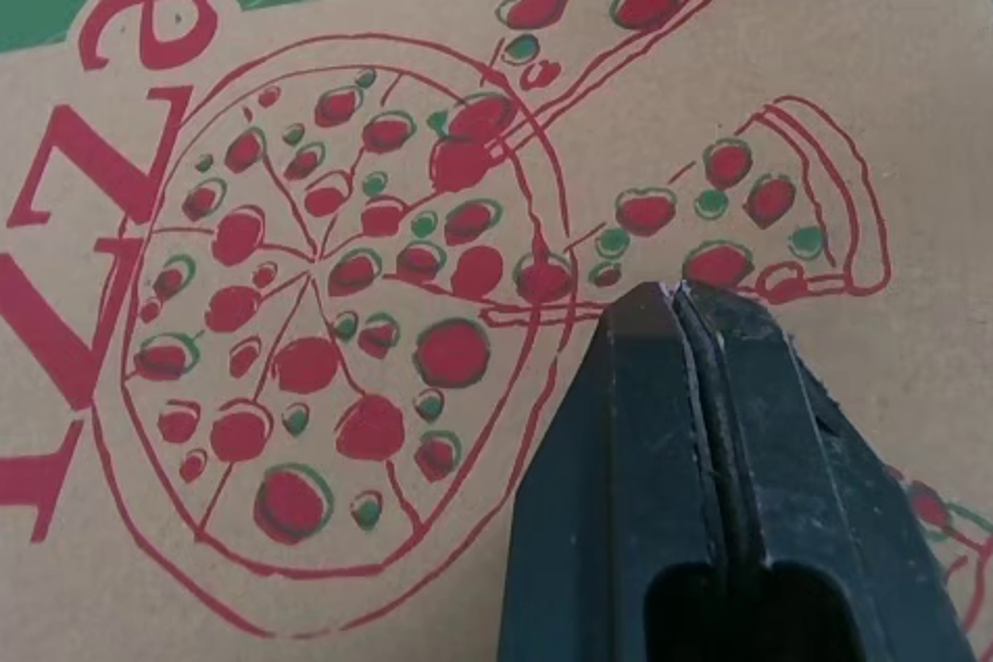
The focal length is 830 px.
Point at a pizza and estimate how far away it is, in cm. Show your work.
Location: (318, 376)
Opposite edges: (261, 628), (423, 47)
Size in the image = √((423 - 261)² + (628 - 47)²) = 603 px
Actual size ≈ 9.2 cm
Depth = focal length · actual size / size in the image = 830 · 9.2 / 603 = 12.7 cm
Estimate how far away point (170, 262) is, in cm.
13.4
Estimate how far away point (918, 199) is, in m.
0.105
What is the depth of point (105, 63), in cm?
16.5
